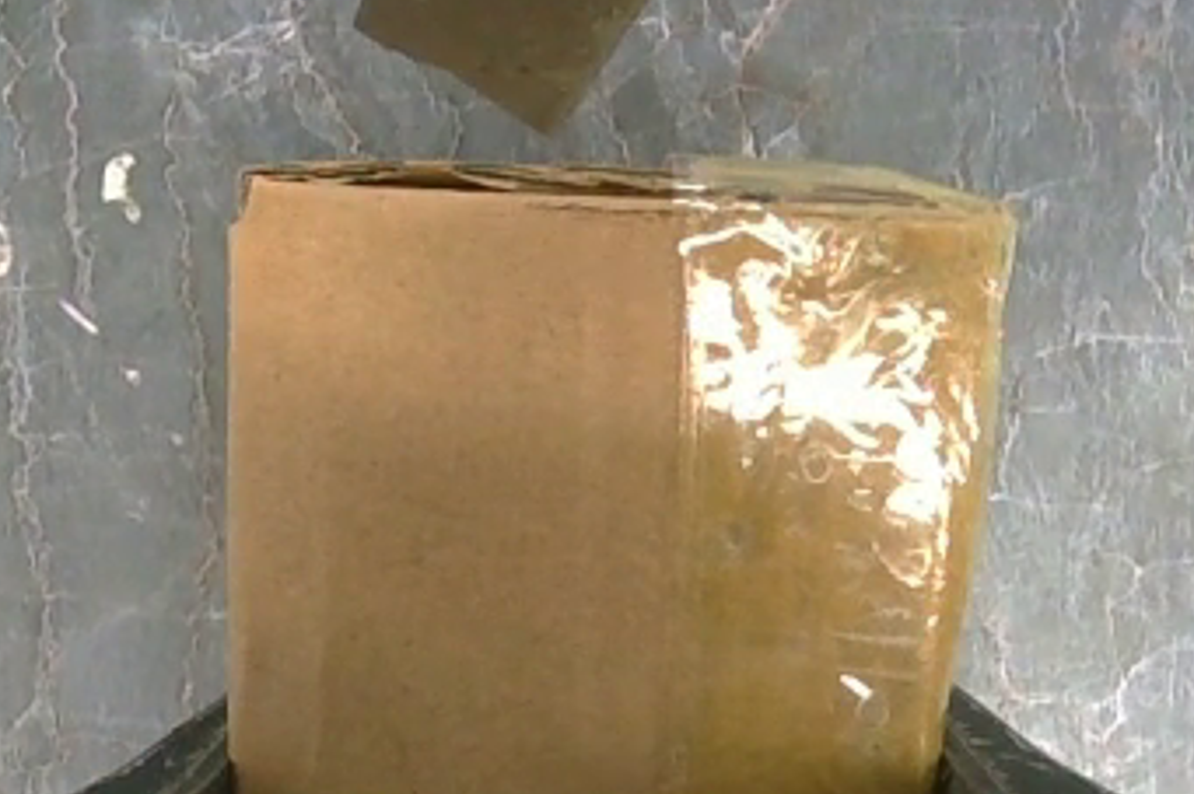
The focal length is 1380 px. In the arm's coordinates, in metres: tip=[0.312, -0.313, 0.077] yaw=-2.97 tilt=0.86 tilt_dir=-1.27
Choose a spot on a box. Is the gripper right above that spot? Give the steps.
Box: pixel (607, 456)
Where the gripper would land: (588, 693)
Error right in the picture: about 0.009 m
Error up in the picture: about 0.025 m
Picture right, in the arm's axes = (cos(yaw), sin(yaw)) = (cos(-2.97), sin(-2.97)) = (-0.985, -0.171)
Picture up, in the arm's axes = (-sin(yaw), cos(yaw)) = (0.171, -0.985)
Move = error right * picture right + error up * picture up = 0.009 * (-0.985, -0.171) + 0.025 * (0.171, -0.985) = (-0.005, -0.026) m
New position = tip + move = (0.312, -0.313) + (-0.005, -0.026) = (0.307, -0.339) m
Length of the move = sqrt((-0.005)^2 + (-0.026)^2) = 0.026 m
Lined up (within 0.02 m)? 0.026 >= 0.02, so no
